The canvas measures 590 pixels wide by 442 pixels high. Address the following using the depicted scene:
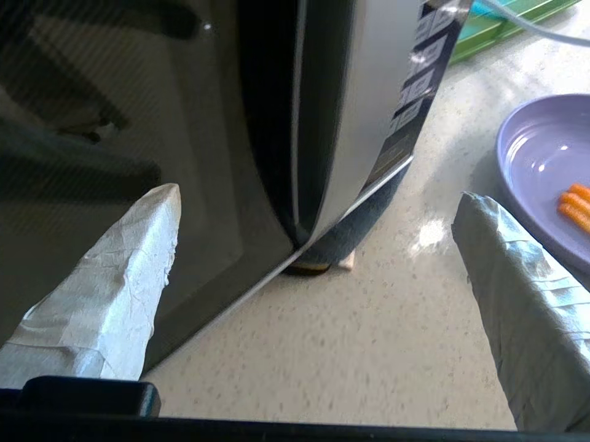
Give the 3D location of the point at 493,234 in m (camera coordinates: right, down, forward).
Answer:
(0.052, 0.004, 0.105)

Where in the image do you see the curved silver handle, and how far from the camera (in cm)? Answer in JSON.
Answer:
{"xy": [352, 122], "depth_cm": 14.2}

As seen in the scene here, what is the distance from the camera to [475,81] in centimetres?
41.3

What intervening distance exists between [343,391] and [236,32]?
197mm

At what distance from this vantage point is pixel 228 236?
18.9 cm

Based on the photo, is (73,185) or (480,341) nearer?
(73,185)

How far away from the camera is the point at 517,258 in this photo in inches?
3.77

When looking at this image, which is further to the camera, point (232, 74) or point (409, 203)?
point (409, 203)

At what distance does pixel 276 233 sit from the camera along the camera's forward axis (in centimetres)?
22.1

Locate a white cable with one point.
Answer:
[562,40]

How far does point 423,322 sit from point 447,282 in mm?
40

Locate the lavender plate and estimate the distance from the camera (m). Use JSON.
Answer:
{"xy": [562, 148], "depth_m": 0.362}

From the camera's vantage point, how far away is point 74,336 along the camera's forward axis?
0.070 m

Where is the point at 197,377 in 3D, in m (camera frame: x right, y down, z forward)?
(-0.057, 0.091, 0.227)

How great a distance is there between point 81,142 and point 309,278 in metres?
0.186

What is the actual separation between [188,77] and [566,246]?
278mm

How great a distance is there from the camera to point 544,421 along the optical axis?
0.258 feet

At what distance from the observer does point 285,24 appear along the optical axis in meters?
0.125

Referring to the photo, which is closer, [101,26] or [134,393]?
[134,393]

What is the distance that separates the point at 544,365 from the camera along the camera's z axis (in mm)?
80
